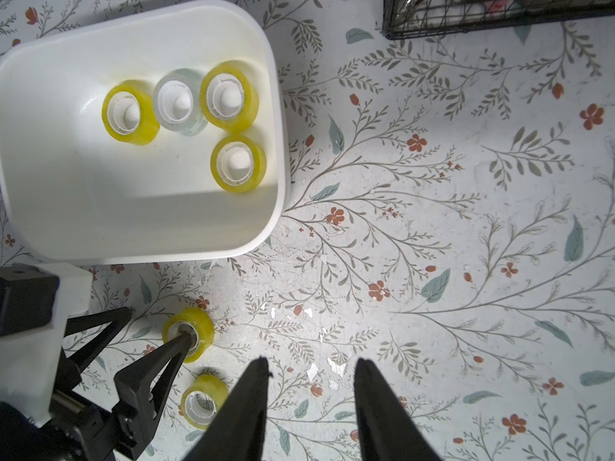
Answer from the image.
How far past the fingertips, in the pointing direction, is the storage box at x=75, y=179?

~19.3 centimetres

What's the left-right and up-down distance between where the gripper is pointing and the storage box at x=75, y=179?

left: 24.9 centimetres / up: 0.9 centimetres

